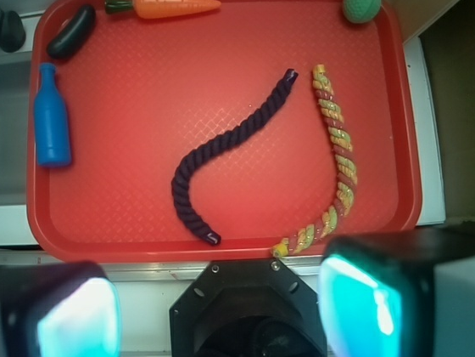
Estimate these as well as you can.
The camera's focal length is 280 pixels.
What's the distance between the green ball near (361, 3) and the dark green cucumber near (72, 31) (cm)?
31.7 cm
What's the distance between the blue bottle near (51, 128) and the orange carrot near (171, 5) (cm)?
18.4 cm
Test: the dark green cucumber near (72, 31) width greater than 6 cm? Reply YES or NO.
NO
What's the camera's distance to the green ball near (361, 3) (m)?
0.290 m
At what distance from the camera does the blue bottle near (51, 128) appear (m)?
0.274 m
